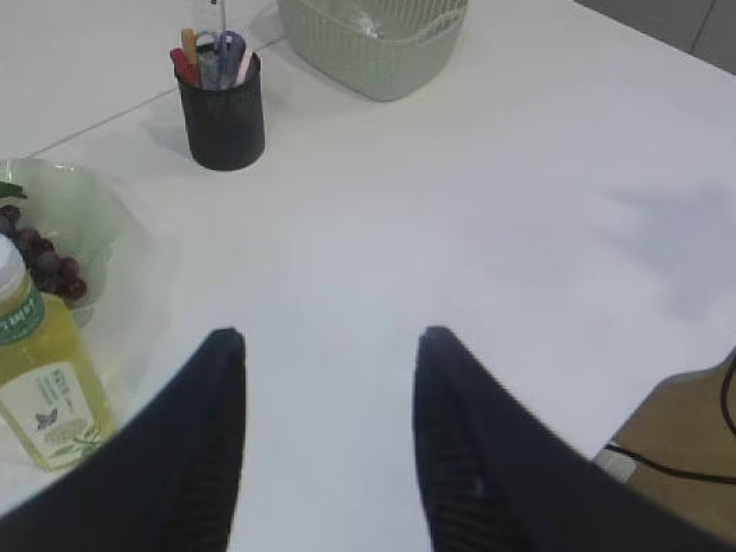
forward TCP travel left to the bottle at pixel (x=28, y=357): 23.8 centimeters
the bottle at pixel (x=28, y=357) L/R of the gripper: left
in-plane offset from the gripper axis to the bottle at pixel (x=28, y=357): left by 17.2 centimeters and down by 15.9 centimeters
